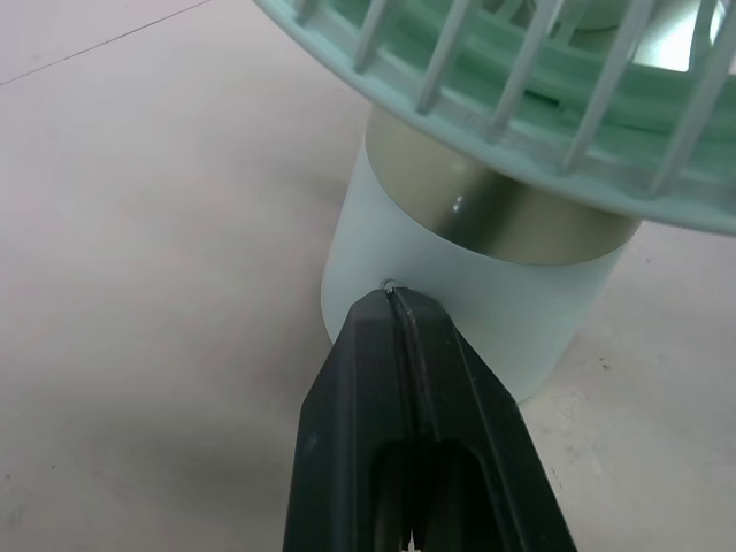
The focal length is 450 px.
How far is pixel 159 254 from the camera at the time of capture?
14.2 cm

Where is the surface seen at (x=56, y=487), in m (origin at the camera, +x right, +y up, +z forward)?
(-0.069, -0.046, 0.098)

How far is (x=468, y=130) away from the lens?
5.6cm

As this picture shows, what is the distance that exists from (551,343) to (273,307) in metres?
0.078

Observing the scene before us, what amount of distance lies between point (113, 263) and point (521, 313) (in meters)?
0.119

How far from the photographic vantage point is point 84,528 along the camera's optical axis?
93mm

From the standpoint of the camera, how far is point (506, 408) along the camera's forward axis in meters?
0.066

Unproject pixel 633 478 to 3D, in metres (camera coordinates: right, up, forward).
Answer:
(0.069, -0.054, 0.117)

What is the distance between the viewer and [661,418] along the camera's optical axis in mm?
131

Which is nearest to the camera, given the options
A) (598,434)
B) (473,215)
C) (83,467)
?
(473,215)

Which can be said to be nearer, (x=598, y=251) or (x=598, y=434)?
(x=598, y=251)

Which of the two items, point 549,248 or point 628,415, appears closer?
point 549,248

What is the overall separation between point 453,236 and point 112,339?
96 millimetres

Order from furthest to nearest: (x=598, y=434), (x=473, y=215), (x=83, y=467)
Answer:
(x=598, y=434) → (x=83, y=467) → (x=473, y=215)

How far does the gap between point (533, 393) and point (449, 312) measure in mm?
54

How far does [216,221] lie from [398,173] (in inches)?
3.53

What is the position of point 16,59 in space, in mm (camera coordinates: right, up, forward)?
(-169, 103, 214)

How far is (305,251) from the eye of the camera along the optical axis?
0.152 meters

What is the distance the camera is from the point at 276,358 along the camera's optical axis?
0.408 ft

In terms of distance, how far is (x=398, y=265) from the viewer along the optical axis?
0.313 feet

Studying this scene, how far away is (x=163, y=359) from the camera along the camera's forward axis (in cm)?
11.9

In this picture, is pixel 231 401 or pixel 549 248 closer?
pixel 549 248

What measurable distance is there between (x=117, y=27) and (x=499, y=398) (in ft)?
0.952
